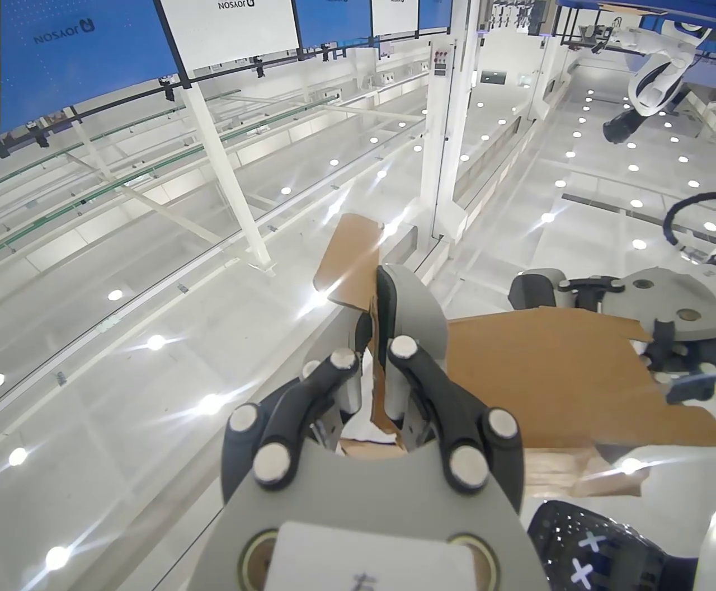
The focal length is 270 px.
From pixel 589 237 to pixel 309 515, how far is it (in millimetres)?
5749

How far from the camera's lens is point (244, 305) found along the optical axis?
394.7 centimetres

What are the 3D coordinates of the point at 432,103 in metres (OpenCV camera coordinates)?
(1.120, -2.922, 4.322)

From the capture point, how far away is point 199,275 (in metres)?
3.963

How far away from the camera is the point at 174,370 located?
10.983ft

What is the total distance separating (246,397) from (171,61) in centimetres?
370.1

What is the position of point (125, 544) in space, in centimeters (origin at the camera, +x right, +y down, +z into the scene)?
(-258.6, 282.9, 245.9)

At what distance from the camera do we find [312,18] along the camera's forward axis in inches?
119.80

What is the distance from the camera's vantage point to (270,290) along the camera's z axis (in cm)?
413.1

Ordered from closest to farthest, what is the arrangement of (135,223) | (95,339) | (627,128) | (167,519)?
(627,128) → (167,519) → (95,339) → (135,223)

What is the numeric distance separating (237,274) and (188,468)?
8.516ft

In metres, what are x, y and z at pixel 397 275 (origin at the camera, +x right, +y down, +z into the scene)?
(0.014, -0.003, 0.113)

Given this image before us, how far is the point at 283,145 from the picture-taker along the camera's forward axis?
528.1 centimetres

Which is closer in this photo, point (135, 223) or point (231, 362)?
point (231, 362)

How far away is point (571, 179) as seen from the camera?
5.101 m

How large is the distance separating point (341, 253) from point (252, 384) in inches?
154.52

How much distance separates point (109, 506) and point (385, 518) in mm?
4514

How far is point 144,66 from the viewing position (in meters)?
2.116

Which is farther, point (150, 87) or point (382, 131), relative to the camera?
point (382, 131)

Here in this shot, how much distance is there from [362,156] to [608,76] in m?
5.806

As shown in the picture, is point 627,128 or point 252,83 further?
point 252,83

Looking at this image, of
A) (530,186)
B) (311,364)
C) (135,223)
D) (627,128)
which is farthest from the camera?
(530,186)

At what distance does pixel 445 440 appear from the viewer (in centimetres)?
6.3
